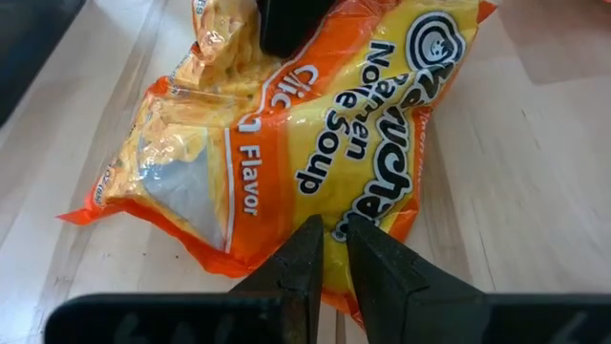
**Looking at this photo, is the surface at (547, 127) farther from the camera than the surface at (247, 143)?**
yes

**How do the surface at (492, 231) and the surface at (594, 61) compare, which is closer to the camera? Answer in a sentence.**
Between the surface at (492, 231) and the surface at (594, 61), the one closer to the camera is the surface at (492, 231).

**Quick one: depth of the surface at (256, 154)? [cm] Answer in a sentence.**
Looking through the camera, the surface at (256, 154) is about 9.6 cm away.

